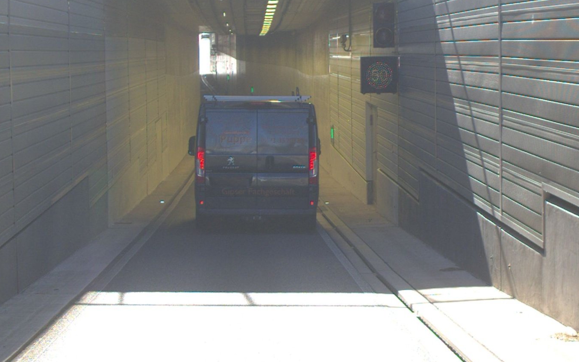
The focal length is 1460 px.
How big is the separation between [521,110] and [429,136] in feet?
25.3

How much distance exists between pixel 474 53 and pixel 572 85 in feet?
17.0

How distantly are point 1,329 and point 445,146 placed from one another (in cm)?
963

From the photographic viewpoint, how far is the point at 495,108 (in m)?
15.7

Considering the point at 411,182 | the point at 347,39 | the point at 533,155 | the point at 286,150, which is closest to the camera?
the point at 533,155

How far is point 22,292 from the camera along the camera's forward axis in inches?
558

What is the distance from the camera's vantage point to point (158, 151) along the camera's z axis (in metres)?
33.5

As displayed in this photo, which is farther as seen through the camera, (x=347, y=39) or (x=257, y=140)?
(x=347, y=39)

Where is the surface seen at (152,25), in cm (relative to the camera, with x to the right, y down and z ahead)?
(-304, -345, 3253)

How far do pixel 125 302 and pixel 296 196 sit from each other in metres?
9.30

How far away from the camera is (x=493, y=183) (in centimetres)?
1584

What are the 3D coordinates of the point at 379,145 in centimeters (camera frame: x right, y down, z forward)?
(189, -75, 3089)

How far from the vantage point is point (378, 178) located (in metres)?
31.4

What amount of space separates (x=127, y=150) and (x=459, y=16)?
917 centimetres

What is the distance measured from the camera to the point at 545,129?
13.1 m

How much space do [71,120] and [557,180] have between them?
746 cm

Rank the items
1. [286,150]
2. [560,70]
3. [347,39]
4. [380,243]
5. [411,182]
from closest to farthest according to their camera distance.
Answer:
1. [560,70]
2. [380,243]
3. [286,150]
4. [411,182]
5. [347,39]

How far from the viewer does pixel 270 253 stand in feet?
64.4

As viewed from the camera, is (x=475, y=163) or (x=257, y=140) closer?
(x=475, y=163)

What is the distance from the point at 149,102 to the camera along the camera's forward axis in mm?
31034

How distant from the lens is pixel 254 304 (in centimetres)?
1375

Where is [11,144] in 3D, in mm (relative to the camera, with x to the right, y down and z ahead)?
(-2599, -342, 13638)

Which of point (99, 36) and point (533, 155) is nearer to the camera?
point (533, 155)
